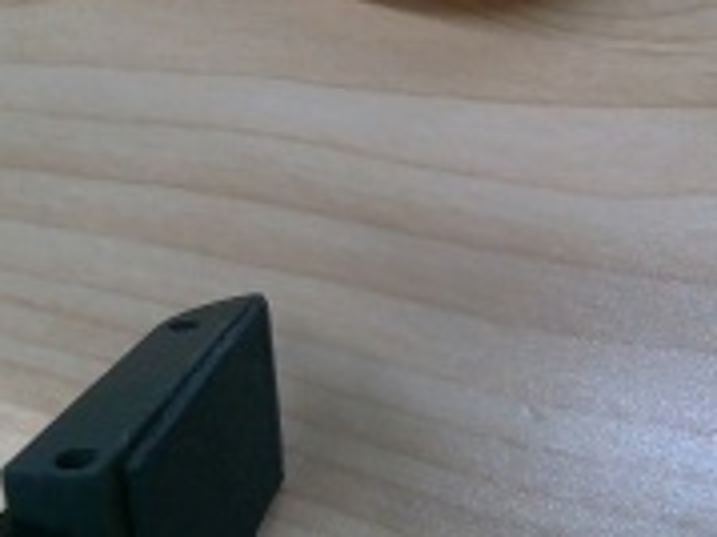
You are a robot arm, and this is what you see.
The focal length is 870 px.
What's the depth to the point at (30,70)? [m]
0.145 meters
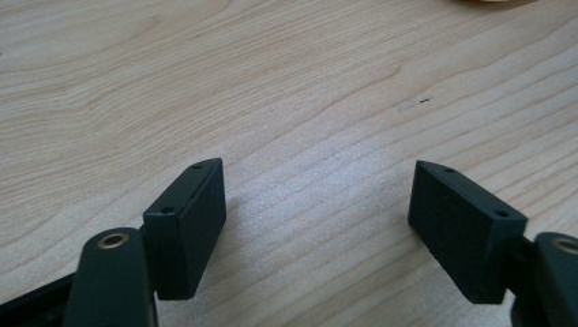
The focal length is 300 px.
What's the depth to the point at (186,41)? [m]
0.153 meters
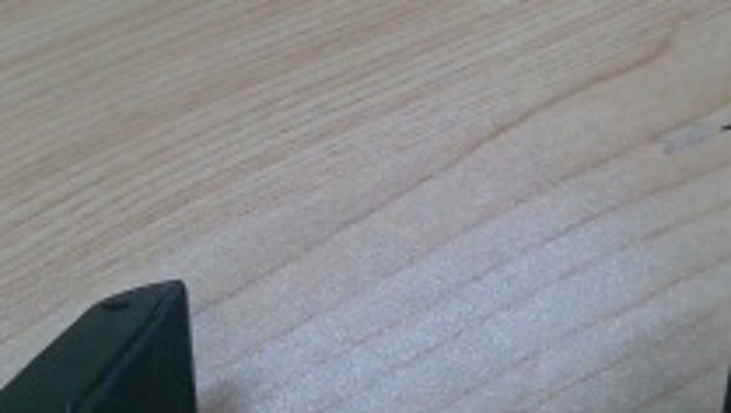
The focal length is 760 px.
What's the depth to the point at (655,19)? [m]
0.148 meters
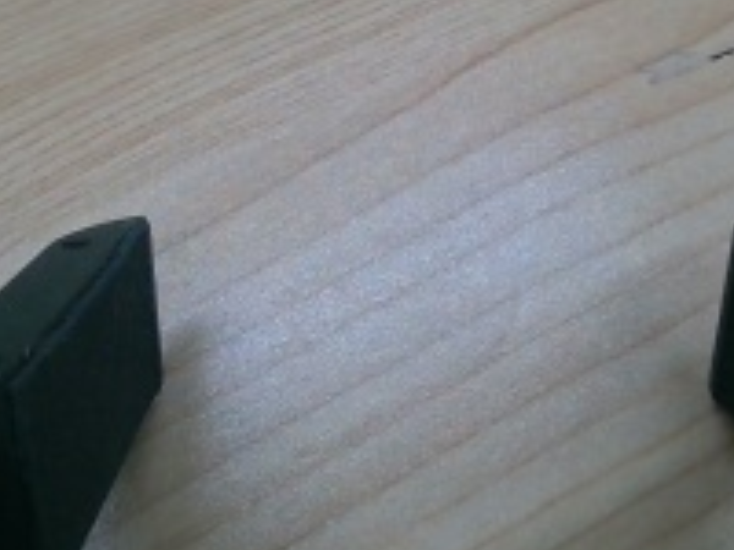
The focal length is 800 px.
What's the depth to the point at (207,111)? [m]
0.125 meters
